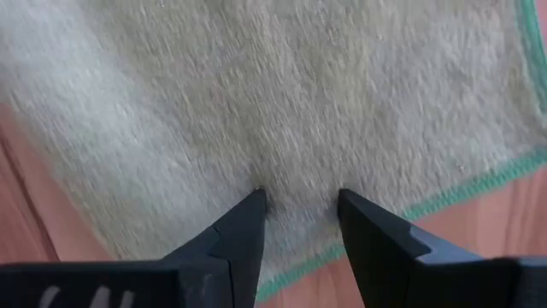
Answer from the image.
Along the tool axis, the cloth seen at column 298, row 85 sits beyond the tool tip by 6 millimetres.
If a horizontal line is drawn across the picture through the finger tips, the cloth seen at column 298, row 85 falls above it.
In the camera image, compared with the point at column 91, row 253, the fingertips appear higher.
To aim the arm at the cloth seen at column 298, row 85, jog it 3 millimetres to the left and 44 millimetres up.
